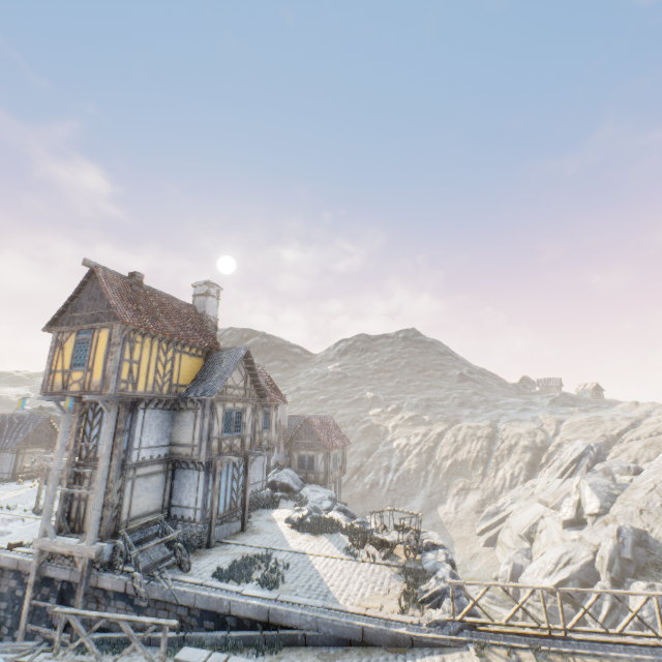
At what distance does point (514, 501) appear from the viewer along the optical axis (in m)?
41.5

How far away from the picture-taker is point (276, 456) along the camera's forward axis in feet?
102

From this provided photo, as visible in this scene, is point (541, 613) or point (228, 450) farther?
point (541, 613)

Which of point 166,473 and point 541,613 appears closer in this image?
point 166,473

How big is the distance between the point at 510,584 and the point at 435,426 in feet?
212

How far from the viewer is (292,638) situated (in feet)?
34.3

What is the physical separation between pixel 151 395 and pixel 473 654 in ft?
49.0

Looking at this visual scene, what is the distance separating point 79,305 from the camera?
15.5 m

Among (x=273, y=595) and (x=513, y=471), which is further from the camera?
(x=513, y=471)

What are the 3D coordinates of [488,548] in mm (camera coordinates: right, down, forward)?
(17350, 23948, 36406)

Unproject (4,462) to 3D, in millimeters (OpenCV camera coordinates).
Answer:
(-31381, 12682, 31828)

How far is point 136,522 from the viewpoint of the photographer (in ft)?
49.1

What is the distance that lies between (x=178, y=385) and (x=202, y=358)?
2357 millimetres

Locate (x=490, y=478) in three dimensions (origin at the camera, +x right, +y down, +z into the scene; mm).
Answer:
(23703, 21862, 49094)

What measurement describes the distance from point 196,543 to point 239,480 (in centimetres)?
362

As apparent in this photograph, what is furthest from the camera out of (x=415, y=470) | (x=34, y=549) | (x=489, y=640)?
(x=415, y=470)

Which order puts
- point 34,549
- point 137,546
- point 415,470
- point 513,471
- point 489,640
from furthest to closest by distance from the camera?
point 415,470 > point 513,471 > point 34,549 > point 137,546 > point 489,640

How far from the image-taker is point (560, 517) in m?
31.3

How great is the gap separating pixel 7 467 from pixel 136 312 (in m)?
30.5

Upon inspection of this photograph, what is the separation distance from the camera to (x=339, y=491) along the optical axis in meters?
33.9

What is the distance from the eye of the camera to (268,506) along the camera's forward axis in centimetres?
2236

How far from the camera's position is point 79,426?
15.7 m

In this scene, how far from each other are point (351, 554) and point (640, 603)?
974 centimetres
